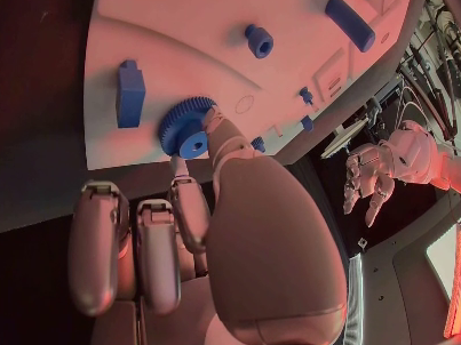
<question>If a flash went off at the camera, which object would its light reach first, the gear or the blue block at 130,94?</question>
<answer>the blue block</answer>
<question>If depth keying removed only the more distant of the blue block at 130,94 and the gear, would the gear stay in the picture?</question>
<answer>no</answer>
